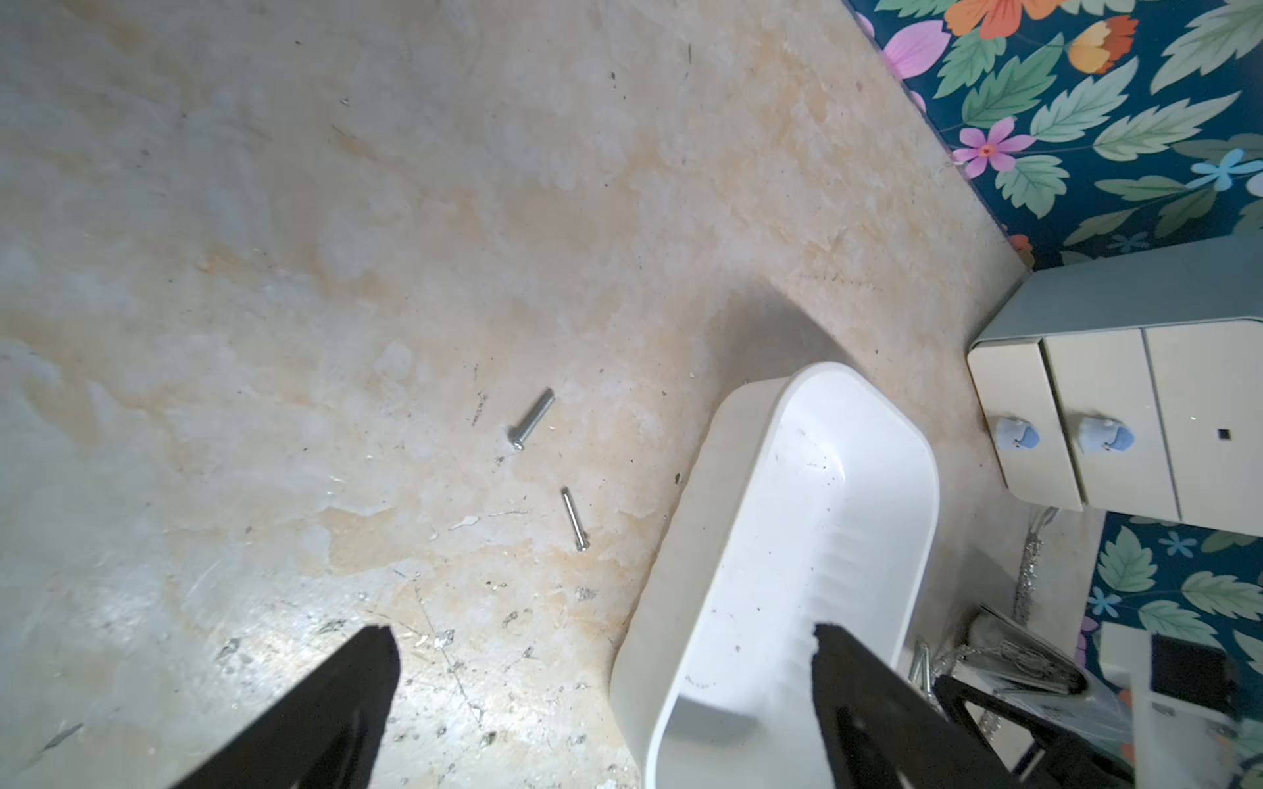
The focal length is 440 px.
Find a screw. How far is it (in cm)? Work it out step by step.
Position in the image: (523, 429)
Endpoints: (513, 445), (549, 388)
Size in pixels = sqrt((549 - 513)^2 + (445 - 388)^2) = 67 px
Real size ≈ 3.4 cm
Depth = focal length * real size / size in pixels = 440 * 3.4 / 67 = 22.3 cm
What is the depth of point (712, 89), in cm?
29.2
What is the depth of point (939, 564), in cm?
39.8
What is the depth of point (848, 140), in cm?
35.1
